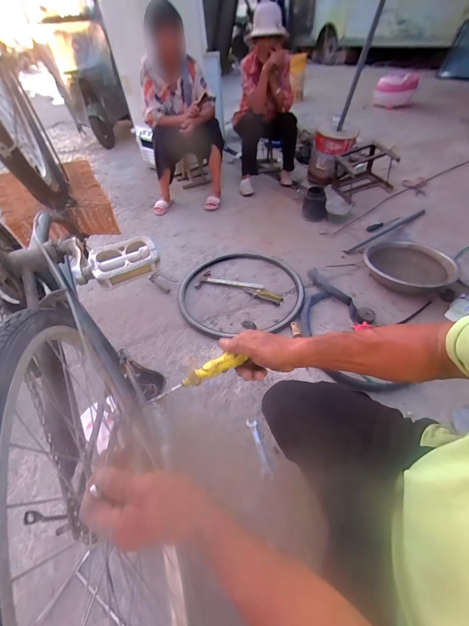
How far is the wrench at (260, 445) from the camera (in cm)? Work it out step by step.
Edge pixels: (252, 421), (269, 479)
Actual size across the line of sight ≈ 17.6 cm
Size in the image = √((269 - 252)² + (479 - 421)²) = 60 px
Focal length ≈ 260 px
Depth = focal length × actual size / size in the image = 260 × 17.6 / 60 = 76.3 cm
